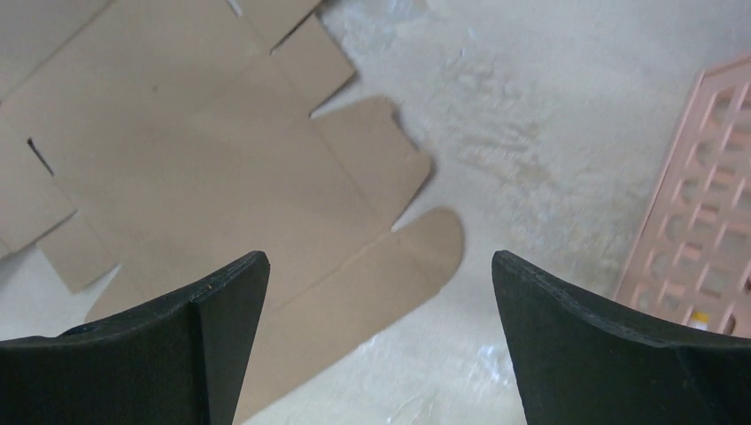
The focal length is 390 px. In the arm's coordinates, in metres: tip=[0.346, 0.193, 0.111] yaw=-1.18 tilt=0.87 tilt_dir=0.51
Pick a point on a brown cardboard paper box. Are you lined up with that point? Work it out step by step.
Brown cardboard paper box: pixel (205, 176)
Going straight down, the gripper lands at: (401, 236)
Error right in the picture ≈ -0.134 m
Error up in the picture ≈ 0.040 m
Picture right, in the arm's axes = (cos(yaw), sin(yaw)) = (cos(-1.18), sin(-1.18)) = (0.381, -0.925)
Picture up, in the arm's axes = (-sin(yaw), cos(yaw)) = (0.925, 0.381)
Move = error right × picture right + error up × picture up = -0.134 × (0.381, -0.925) + 0.040 × (0.925, 0.381) = (-0.014, 0.139) m
New position = tip + move = (0.346, 0.193) + (-0.014, 0.139) = (0.332, 0.332) m
Distance to move = √((-0.014)² + 0.139²) = 0.140 m
Lined up (within 0.02 m)? 0.140 ≥ 0.02, so no
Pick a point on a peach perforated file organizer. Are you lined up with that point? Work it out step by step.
Peach perforated file organizer: pixel (684, 281)
Going straight down, the gripper lands at: (401, 236)
Error right in the picture ≈ 0.142 m
Error up in the picture ≈ -0.017 m
Picture right, in the arm's axes = (cos(yaw), sin(yaw)) = (cos(-1.18), sin(-1.18)) = (0.381, -0.925)
Picture up, in the arm's axes = (-sin(yaw), cos(yaw)) = (0.925, 0.381)
Move = error right × picture right + error up × picture up = 0.142 × (0.381, -0.925) + (-0.017) × (0.925, 0.381) = (0.038, -0.138) m
New position = tip + move = (0.346, 0.193) + (0.038, -0.138) = (0.384, 0.055) m
Distance to move = √(0.038² + (-0.138)²) = 0.143 m
Lined up (within 0.02 m)? 0.143 ≥ 0.02, so no
